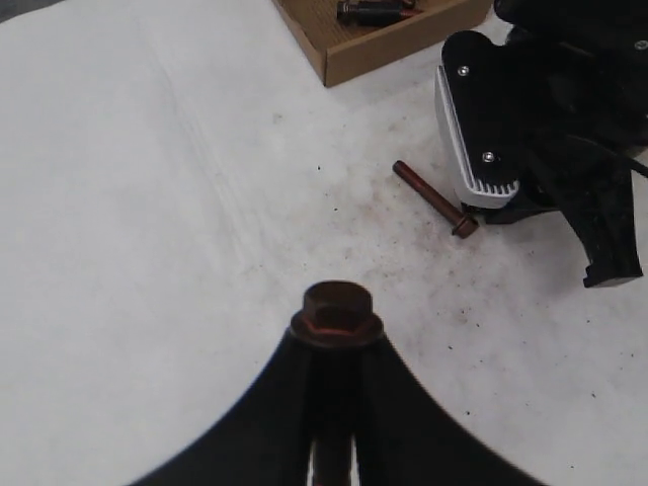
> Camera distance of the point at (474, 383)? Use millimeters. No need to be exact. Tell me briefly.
Somewhere near 311 mm.
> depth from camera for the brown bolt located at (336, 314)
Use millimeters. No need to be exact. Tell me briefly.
Close to 106 mm.
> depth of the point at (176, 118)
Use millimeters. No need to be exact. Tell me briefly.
Approximately 390 mm.
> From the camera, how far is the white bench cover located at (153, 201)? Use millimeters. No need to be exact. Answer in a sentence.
Its depth is about 361 mm.
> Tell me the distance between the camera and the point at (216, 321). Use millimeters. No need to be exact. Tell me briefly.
Maybe 327 mm.
